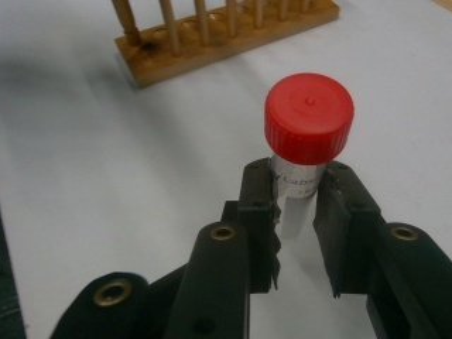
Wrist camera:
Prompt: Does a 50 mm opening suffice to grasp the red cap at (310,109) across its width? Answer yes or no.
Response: yes

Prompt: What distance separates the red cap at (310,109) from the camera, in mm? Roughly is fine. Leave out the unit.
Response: 73

